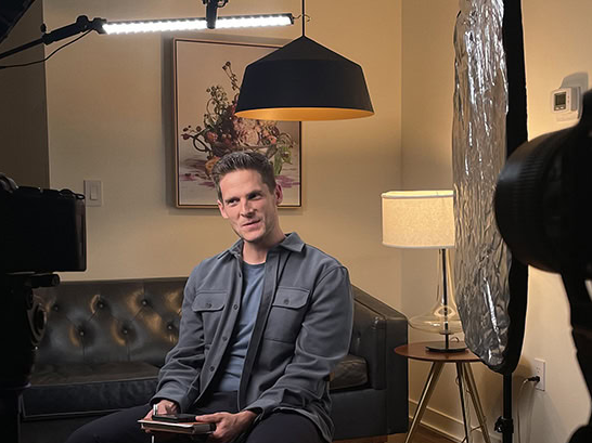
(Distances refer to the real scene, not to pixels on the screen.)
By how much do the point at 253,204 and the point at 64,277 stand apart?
2.00 m

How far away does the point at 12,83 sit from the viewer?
16.2 ft

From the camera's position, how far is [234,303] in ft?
8.10

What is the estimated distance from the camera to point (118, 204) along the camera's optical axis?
4.32 m

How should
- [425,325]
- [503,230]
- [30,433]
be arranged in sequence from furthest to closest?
1. [425,325]
2. [30,433]
3. [503,230]

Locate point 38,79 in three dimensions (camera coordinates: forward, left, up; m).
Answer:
(4.32, 1.17, 0.64)

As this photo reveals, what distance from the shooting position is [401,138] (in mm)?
4777

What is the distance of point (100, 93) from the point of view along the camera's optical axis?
4.29 metres

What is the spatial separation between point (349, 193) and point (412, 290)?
0.59 metres

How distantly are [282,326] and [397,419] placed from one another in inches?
59.3

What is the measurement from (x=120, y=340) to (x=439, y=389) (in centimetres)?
154

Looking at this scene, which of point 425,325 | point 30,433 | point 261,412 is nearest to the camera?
point 261,412

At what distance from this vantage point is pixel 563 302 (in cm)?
338

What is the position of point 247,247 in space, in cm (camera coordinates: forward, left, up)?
(255, 13, -7)

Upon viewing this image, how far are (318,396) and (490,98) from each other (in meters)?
0.94

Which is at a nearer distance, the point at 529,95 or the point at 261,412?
the point at 261,412

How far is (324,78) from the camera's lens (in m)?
3.17

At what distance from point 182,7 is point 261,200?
222cm

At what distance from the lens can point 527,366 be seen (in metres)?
3.58

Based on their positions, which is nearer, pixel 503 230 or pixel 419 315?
pixel 503 230

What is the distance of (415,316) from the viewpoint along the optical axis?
462 cm

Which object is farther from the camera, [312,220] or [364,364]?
[312,220]

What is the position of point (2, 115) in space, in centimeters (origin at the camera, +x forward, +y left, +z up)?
(513, 158, 57)
